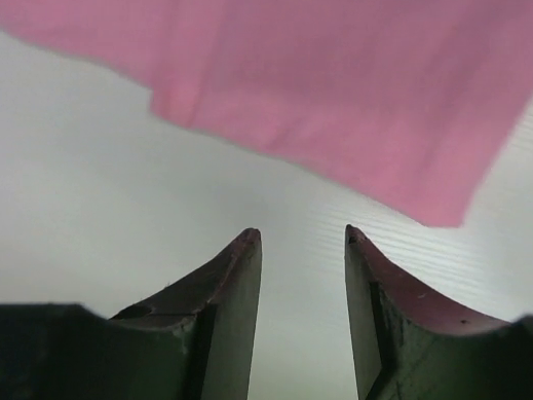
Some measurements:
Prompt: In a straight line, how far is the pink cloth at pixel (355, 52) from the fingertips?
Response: approx. 12.3 cm

